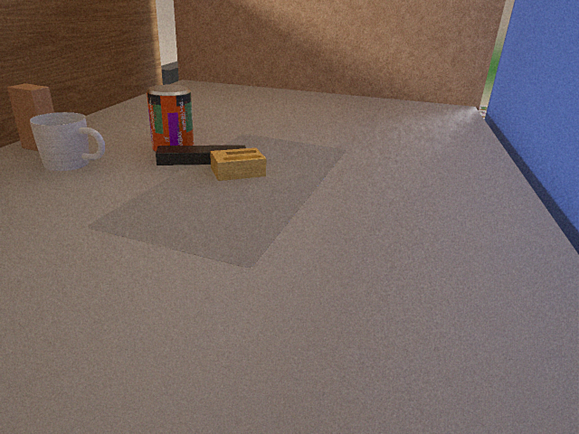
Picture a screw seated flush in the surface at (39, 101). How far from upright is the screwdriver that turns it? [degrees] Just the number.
90

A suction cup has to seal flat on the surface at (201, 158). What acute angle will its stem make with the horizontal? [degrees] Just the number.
0

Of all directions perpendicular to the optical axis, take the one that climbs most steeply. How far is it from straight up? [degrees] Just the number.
27

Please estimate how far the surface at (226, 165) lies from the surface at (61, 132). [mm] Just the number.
251

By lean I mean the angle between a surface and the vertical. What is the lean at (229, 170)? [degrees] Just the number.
0

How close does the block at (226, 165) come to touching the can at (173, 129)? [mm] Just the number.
83

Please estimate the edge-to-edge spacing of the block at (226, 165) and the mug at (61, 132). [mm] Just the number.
161

